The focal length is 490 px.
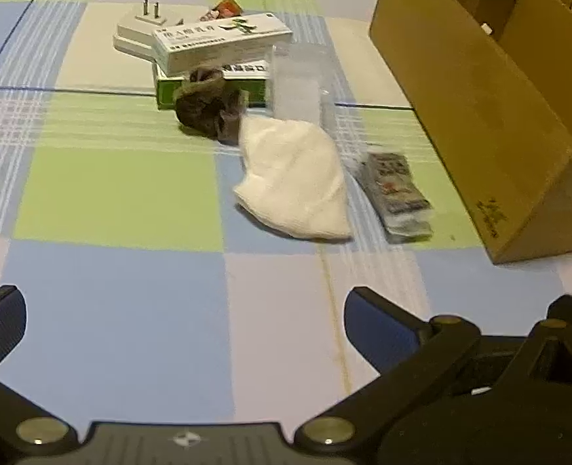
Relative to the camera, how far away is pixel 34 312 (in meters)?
0.270

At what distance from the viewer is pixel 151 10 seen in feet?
1.467

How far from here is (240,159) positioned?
0.392 m

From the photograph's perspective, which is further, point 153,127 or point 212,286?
point 153,127

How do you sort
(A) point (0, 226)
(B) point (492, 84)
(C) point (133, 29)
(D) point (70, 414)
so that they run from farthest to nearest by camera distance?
(C) point (133, 29) → (B) point (492, 84) → (A) point (0, 226) → (D) point (70, 414)

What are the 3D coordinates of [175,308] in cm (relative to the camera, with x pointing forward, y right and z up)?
(29.7, -6.7, -4.8)

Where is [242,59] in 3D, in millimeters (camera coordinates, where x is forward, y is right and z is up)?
(419, -37, 154)

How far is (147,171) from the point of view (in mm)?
361

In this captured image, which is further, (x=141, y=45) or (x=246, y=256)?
(x=141, y=45)

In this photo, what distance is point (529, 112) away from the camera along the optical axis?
12.54 inches

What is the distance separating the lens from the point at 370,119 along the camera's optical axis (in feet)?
1.523

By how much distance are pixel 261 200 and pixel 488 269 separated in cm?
19.5

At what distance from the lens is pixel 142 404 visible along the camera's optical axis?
255 mm

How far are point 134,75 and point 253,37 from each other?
120 mm

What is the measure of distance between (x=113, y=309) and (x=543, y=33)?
0.575 m

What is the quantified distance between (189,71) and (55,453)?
1.253ft

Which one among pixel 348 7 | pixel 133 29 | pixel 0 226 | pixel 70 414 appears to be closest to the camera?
pixel 70 414

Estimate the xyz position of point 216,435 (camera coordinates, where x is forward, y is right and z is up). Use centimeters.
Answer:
(6.4, -0.8, -2.8)

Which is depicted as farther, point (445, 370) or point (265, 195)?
point (265, 195)

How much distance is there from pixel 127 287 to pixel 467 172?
0.293 meters

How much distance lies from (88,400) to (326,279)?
17.4cm

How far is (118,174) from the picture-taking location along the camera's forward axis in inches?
13.91

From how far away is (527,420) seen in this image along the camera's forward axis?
6.5cm
